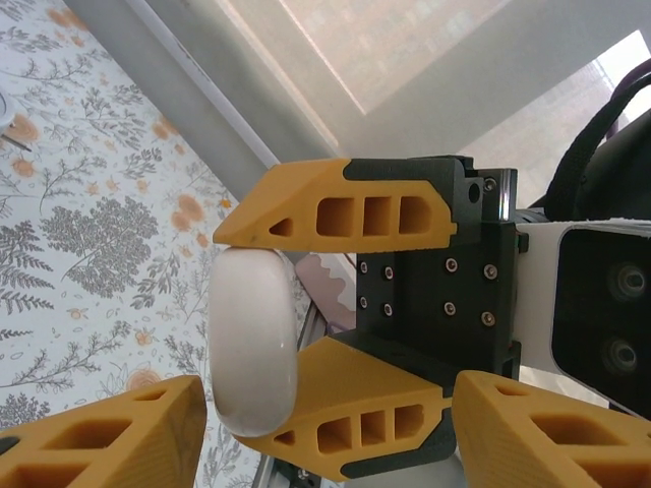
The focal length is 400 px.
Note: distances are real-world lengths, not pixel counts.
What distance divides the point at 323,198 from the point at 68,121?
1.638ft

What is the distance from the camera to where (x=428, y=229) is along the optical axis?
0.11 m

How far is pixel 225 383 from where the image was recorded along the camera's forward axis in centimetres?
9.0

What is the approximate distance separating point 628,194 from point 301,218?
13.9 cm

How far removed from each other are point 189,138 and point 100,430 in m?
0.67

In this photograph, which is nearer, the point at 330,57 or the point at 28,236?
the point at 28,236

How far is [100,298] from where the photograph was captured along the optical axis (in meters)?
0.38

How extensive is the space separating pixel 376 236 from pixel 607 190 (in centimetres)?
11.7

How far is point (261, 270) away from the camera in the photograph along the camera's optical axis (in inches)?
3.66

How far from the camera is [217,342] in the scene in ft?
0.30

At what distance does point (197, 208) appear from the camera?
590mm

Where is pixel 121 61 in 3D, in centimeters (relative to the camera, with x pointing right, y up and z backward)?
(-32.8, 30.1, -65.2)

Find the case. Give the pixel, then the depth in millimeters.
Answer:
[251, 341], 87 millimeters

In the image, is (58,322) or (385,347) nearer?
(385,347)

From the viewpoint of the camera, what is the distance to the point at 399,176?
109 millimetres

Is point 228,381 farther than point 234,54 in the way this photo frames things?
No

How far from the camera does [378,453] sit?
0.390 ft

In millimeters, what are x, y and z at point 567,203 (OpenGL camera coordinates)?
(109, 18, -175)
